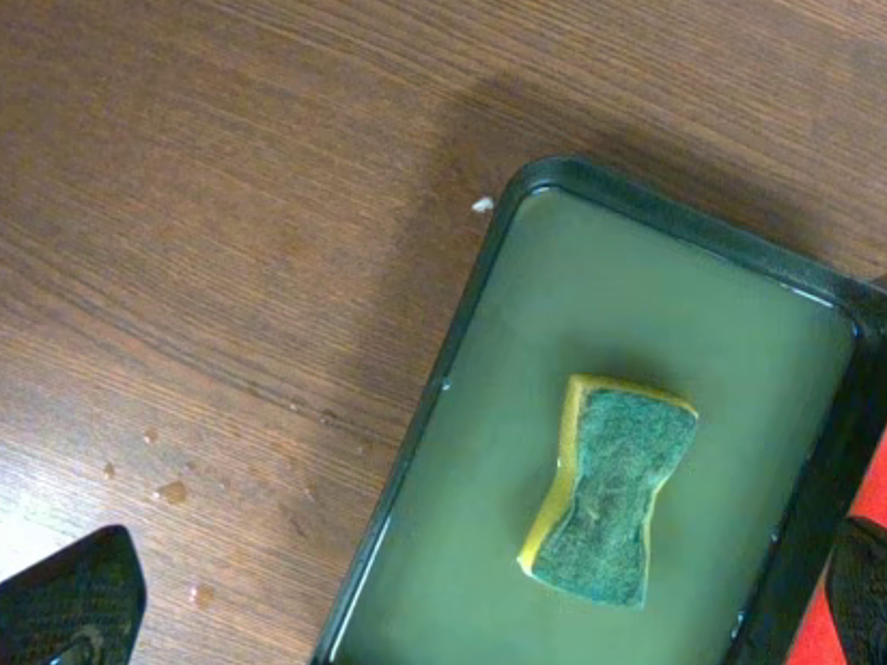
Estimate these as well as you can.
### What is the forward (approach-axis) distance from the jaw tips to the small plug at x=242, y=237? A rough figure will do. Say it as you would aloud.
Not in view.

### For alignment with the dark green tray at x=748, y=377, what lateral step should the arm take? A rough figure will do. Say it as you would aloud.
Right by twelve centimetres.

